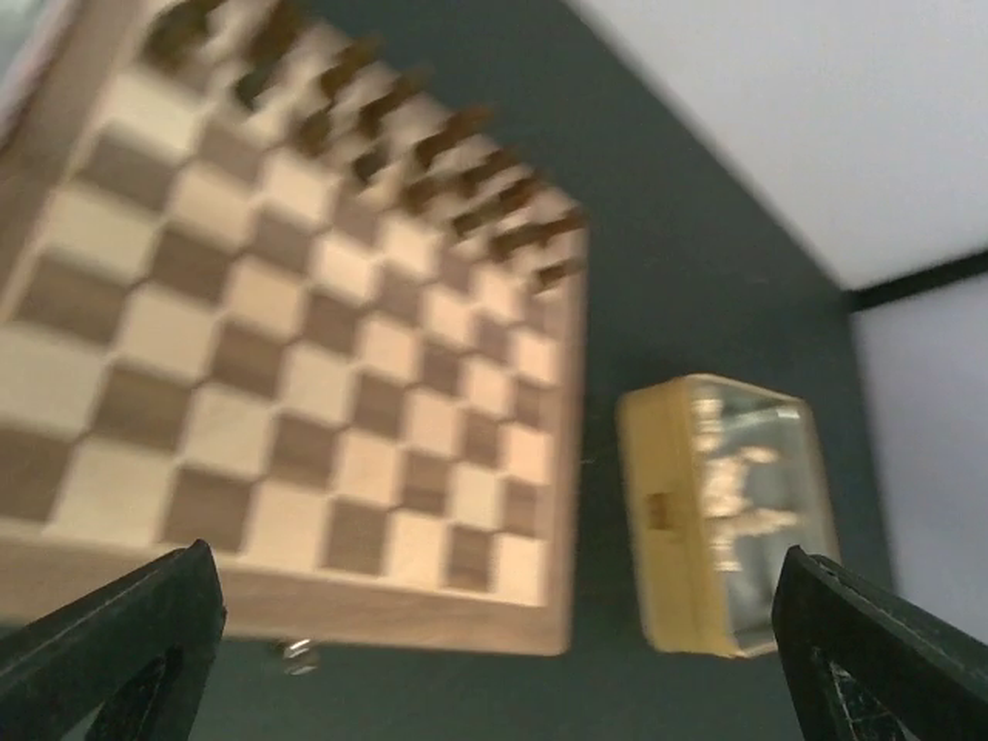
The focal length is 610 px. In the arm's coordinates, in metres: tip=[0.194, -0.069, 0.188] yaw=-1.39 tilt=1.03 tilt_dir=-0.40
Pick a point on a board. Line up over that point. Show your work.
Board: pixel (258, 362)
Spot straight below the gripper: (188, 587)
Offset right in the image ~ 0.012 m
Offset up in the image ~ 0.087 m
Image right, in the arm's axes = (cos(yaw), sin(yaw)) = (cos(-1.39), sin(-1.39)) = (0.180, -0.984)
Image up, in the arm's axes = (-sin(yaw), cos(yaw)) = (0.984, 0.180)
Move = offset right * image right + offset up * image up = 0.012 * (0.180, -0.984) + 0.087 * (0.984, 0.180) = (0.088, 0.004) m
Goal = tip + move = (0.194, -0.069) + (0.088, 0.004) = (0.282, -0.065) m
Length of the move = sqrt(0.088**2 + 0.004**2) = 0.088 m
Lined up before the move (within 0.02 m)? 0.088 >= 0.02, so no
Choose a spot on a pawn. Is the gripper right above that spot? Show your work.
Pawn: pixel (465, 122)
Spot straight below the gripper: (188, 587)
Offset right in the image ~ 0.097 m
Offset up in the image ~ 0.247 m
Image right, in the arm's axes = (cos(yaw), sin(yaw)) = (cos(-1.39), sin(-1.39)) = (0.180, -0.984)
Image up, in the arm's axes = (-sin(yaw), cos(yaw)) = (0.984, 0.180)
Move = offset right * image right + offset up * image up = 0.097 * (0.180, -0.984) + 0.247 * (0.984, 0.180) = (0.261, -0.051) m
Goal = tip + move = (0.194, -0.069) + (0.261, -0.051) = (0.455, -0.120) m
Length of the move = sqrt(0.261**2 + (-0.051)**2) = 0.266 m
Lined up (within 0.02 m)? 0.266 >= 0.02, so no
